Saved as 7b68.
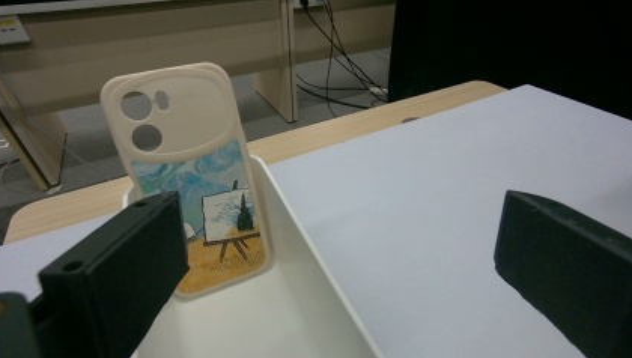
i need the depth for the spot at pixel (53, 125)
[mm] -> Estimated at 1603 mm.
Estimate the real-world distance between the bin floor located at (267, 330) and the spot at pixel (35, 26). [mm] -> Looks like 1465 mm.
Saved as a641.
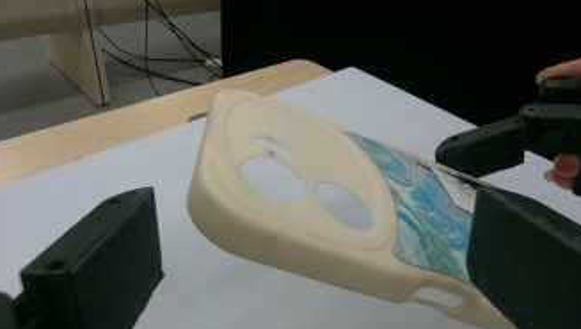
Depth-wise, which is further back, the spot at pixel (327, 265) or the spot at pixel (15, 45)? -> It would be the spot at pixel (15, 45).
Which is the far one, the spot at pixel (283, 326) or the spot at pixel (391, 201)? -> The spot at pixel (283, 326) is further away.
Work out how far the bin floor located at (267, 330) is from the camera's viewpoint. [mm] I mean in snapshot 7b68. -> 239 mm or so.
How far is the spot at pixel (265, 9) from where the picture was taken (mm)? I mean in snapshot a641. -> It's roughly 1336 mm from the lens.
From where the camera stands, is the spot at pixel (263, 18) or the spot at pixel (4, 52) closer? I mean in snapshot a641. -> The spot at pixel (263, 18) is nearer.
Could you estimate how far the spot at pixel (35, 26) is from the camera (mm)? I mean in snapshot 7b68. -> About 1139 mm.
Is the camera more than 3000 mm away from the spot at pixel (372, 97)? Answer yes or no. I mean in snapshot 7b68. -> No
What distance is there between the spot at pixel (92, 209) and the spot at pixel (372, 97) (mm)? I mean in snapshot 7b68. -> Best guess: 1916 mm.
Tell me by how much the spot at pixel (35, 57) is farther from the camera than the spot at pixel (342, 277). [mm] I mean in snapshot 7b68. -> Roughly 907 mm farther from the camera.
